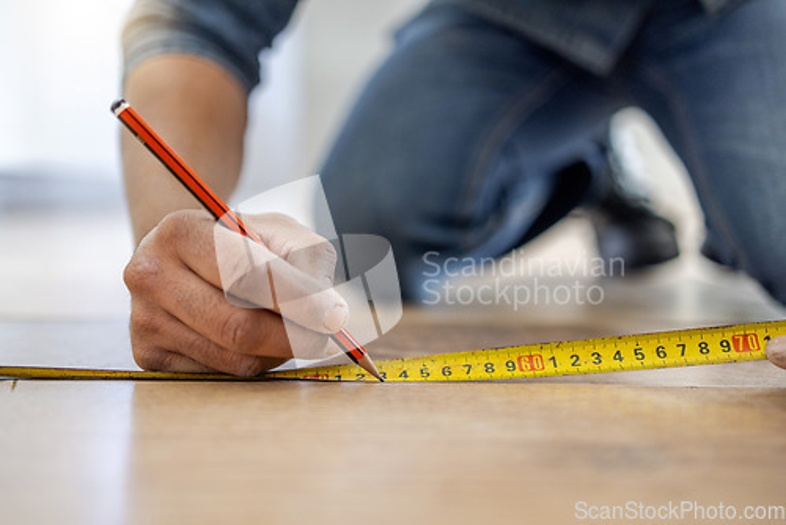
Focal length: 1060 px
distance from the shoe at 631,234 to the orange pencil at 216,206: 88 cm
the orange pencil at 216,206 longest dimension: 16 cm
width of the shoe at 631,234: 12 cm
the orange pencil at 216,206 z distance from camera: 45 cm
